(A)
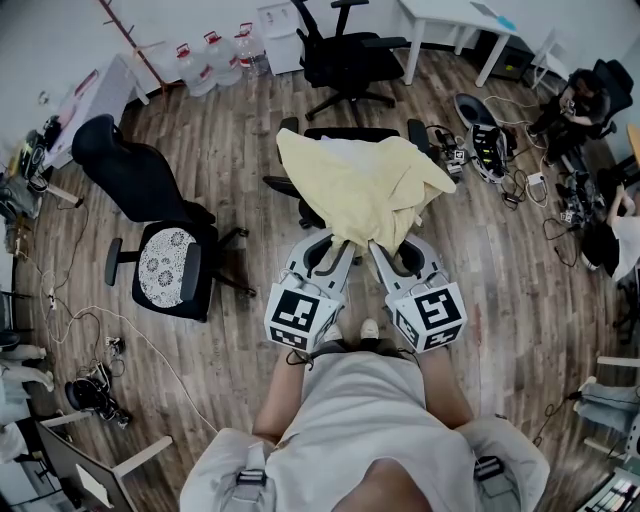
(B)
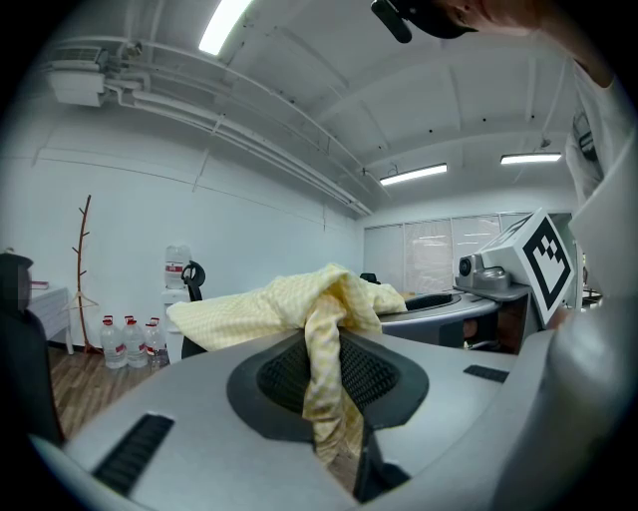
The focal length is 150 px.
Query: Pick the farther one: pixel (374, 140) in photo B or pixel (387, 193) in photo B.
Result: Pixel (387, 193) in photo B is deeper.
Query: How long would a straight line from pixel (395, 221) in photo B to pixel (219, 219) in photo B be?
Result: They're about 3.60 meters apart.
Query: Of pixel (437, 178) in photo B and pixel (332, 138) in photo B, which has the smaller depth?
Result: That's pixel (332, 138) in photo B.
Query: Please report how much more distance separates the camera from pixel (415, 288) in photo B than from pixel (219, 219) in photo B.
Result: 1.20 meters farther.
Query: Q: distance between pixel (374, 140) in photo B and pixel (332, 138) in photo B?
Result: Best guess: 1.39 meters.
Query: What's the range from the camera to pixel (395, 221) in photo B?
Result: Estimated at 3.42 meters.
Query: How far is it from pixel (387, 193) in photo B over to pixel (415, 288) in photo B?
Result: My estimate is 2.21 meters.
